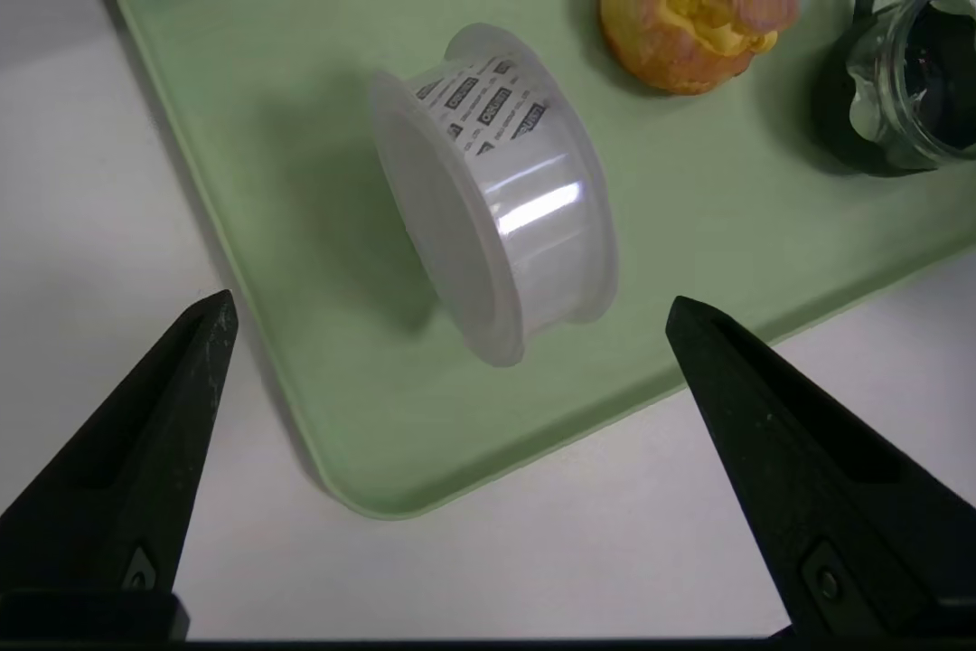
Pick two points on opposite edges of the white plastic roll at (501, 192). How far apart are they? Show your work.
Actual span ~ 8.5 cm
Edges: (438, 66), (565, 320)
Span in pixels = sqrt((565 - 438)**2 + (320 - 66)**2) = 284 px
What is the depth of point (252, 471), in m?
0.242
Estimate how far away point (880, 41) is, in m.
0.238
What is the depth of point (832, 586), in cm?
7.7
